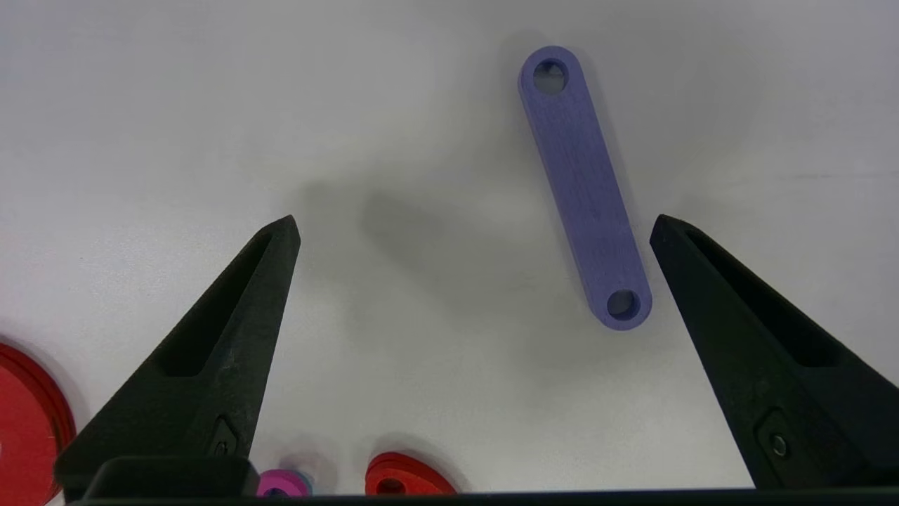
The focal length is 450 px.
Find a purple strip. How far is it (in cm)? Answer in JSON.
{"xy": [583, 190], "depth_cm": 13.3}
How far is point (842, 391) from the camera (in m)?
0.069
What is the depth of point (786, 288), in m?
0.143
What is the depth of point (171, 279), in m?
0.152
